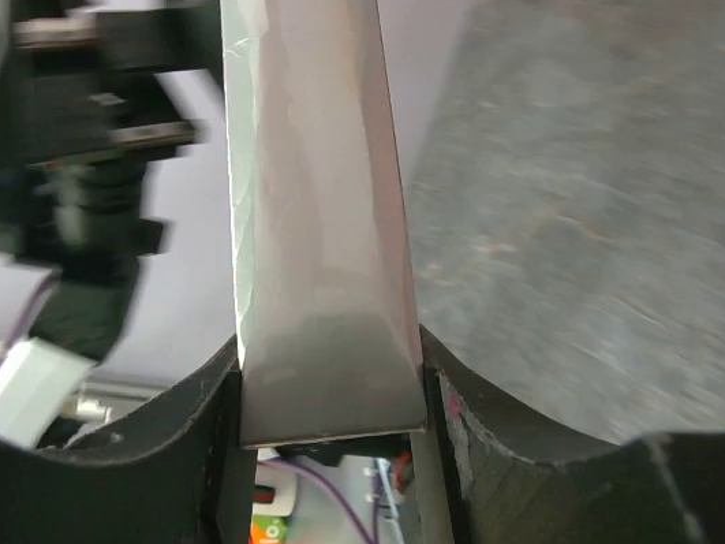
How far away from the viewer does pixel [314, 212] sit?
(a) 113 millimetres
(b) 53 millimetres
Answer:
a
Pixel [324, 88] is less than 52 millimetres from camera, true?
(a) No
(b) Yes
Answer:
a
How far does pixel [623, 4] lie from the point of view of this shot?
(a) 603 millimetres
(b) 346 millimetres
Answer:
b
I'd like the distance from the camera to pixel [298, 301].
(a) 48 millimetres
(b) 72 millimetres
(c) 108 millimetres
Answer:
c
